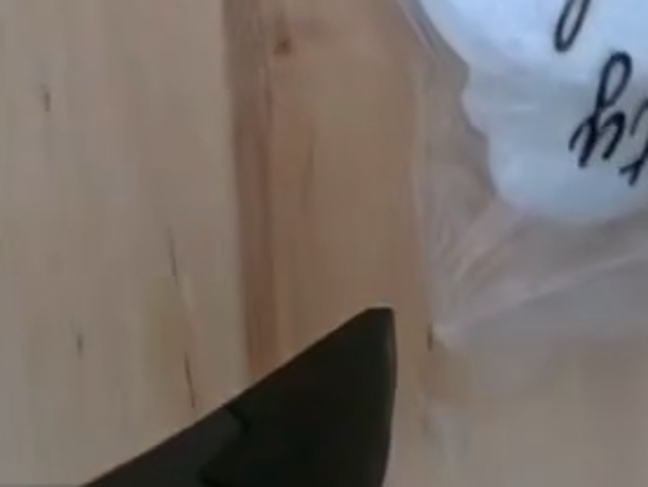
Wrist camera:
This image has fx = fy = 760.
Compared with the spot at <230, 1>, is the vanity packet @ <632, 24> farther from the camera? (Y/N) N
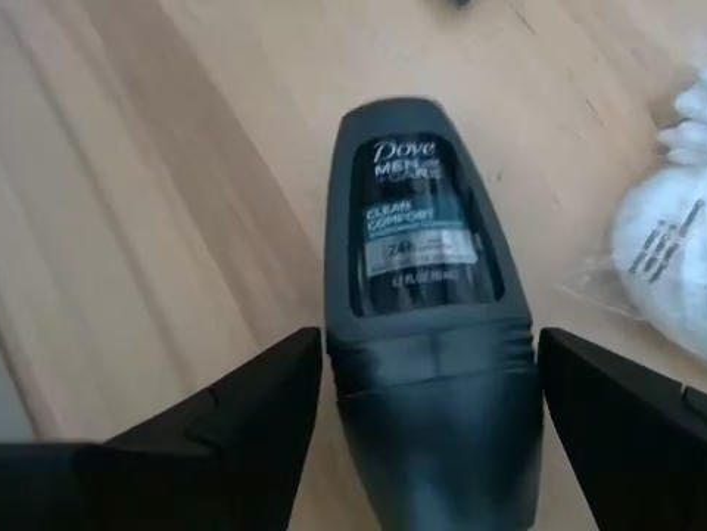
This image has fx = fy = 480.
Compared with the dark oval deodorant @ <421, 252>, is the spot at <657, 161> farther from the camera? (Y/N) Y
